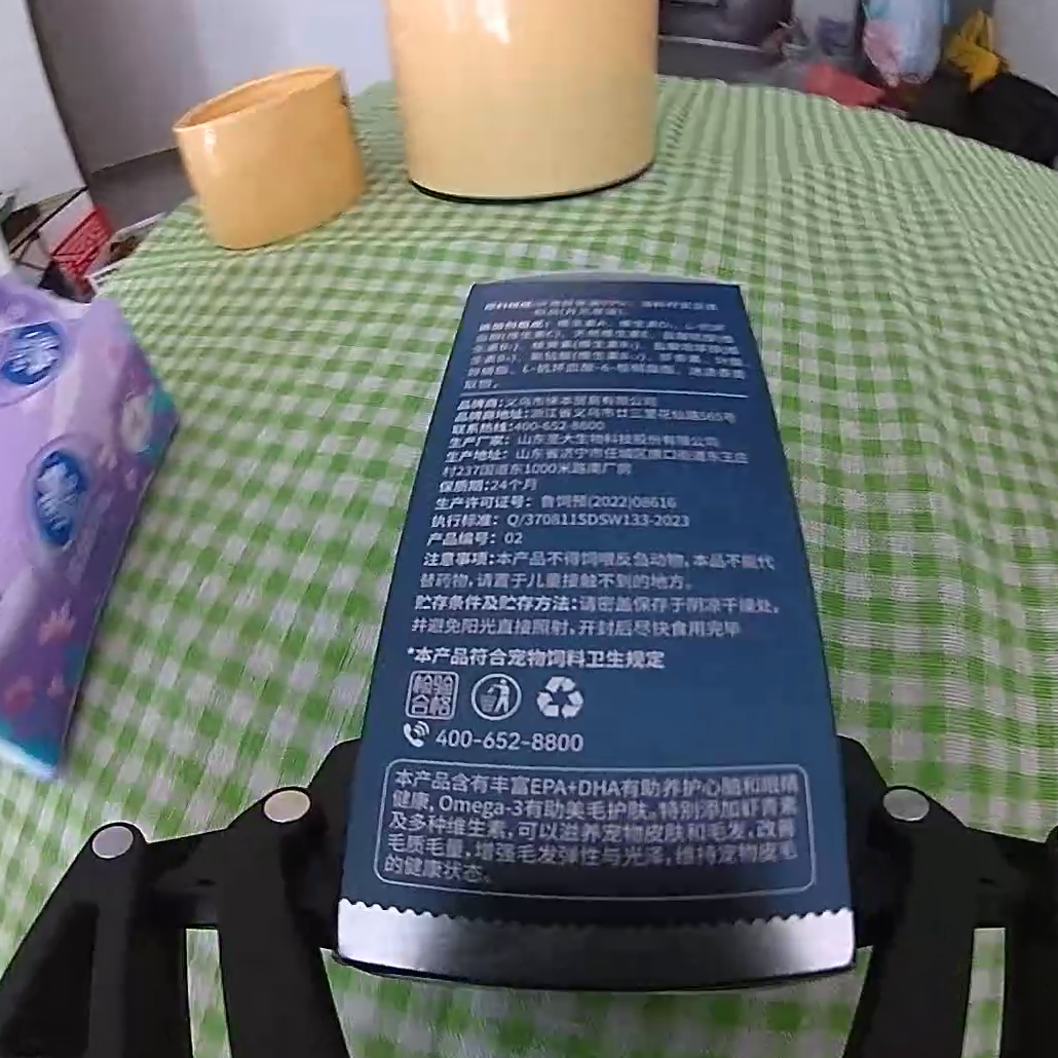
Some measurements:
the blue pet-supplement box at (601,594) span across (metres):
0.063
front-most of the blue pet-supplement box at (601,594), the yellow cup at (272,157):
blue pet-supplement box
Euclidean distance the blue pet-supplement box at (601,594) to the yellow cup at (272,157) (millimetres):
284
